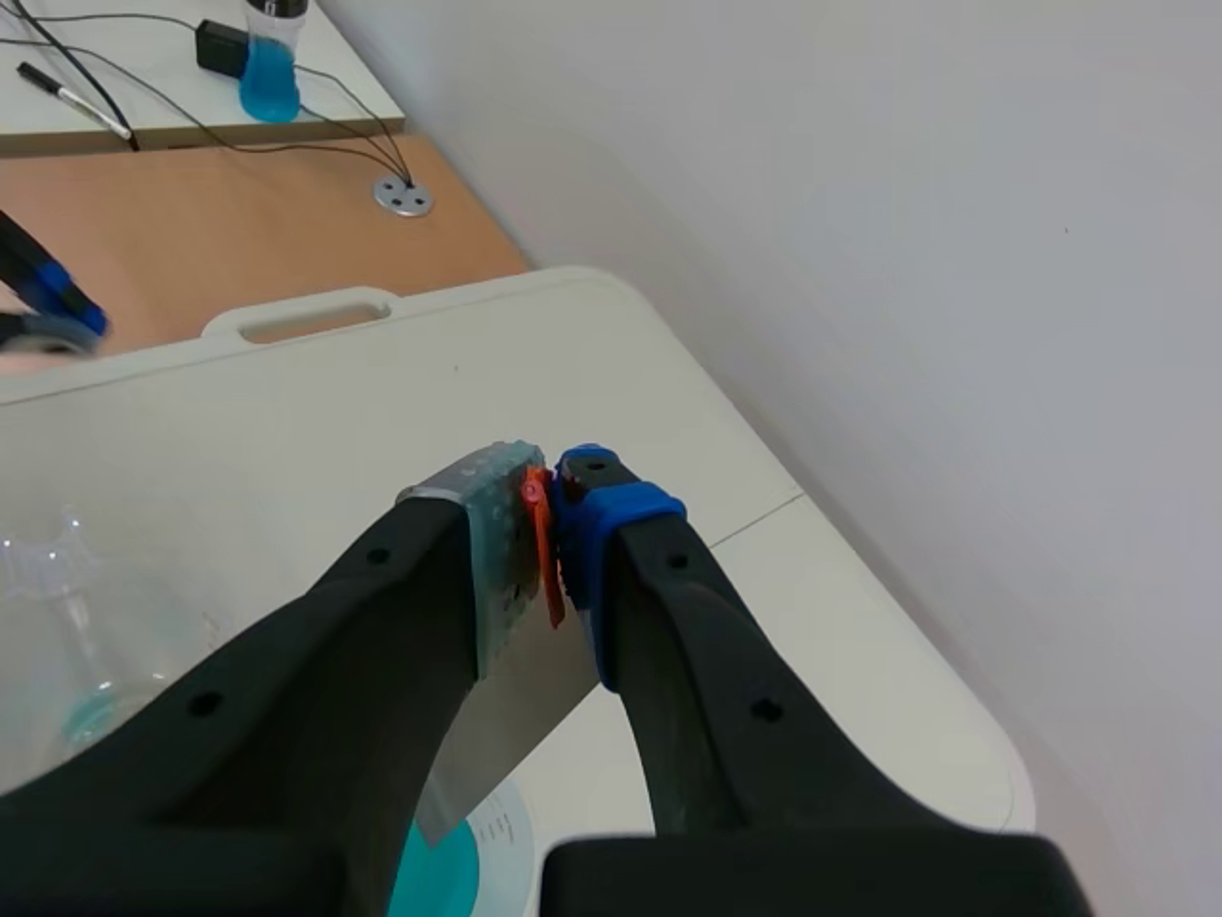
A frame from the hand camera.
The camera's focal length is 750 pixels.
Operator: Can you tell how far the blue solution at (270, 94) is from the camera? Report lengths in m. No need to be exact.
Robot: Approximately 0.88 m.
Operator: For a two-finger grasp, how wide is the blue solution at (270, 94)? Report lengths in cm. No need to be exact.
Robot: 6 cm wide.
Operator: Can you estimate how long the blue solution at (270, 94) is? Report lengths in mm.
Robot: Best guess, 89 mm.
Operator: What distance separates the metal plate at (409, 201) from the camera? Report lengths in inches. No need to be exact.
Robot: Close to 36 in.
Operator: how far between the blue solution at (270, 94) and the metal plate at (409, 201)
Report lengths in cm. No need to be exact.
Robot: That's roughly 20 cm.
